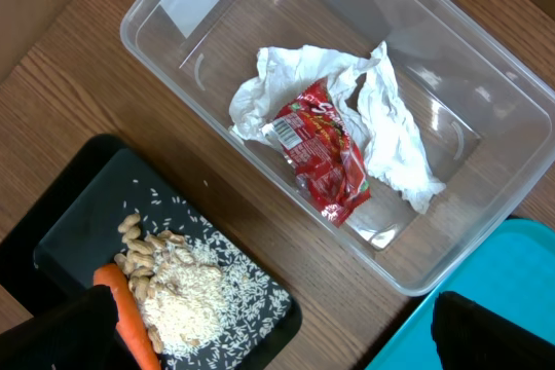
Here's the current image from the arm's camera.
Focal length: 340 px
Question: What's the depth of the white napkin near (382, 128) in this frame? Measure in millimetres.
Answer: Around 316 mm

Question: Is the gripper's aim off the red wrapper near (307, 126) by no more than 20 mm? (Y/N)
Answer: N

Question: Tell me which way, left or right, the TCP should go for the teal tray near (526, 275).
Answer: Right

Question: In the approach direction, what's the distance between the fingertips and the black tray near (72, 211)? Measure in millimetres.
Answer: Around 237 mm

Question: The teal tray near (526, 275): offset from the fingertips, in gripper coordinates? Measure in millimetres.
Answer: 253 mm to the right, 156 mm down, 189 mm forward

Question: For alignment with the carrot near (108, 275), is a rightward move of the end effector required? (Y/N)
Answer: N

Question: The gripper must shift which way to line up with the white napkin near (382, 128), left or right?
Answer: Right

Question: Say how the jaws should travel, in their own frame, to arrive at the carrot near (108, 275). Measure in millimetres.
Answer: 167 mm to the left, 154 mm down, 187 mm forward

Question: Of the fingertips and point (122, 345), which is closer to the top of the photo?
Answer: The fingertips

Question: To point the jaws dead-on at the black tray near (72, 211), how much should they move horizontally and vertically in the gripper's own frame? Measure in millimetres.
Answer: 219 mm to the left, 110 mm down

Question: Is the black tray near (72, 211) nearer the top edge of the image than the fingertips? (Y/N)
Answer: Y

